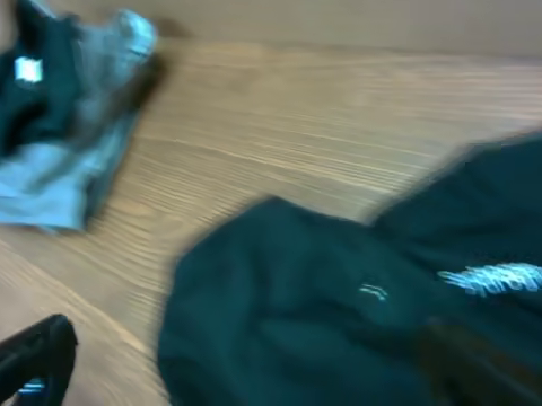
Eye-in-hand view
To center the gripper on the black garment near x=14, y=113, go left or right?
left
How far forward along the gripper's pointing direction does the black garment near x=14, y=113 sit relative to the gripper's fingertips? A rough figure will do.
334 mm
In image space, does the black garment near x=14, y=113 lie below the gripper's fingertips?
no
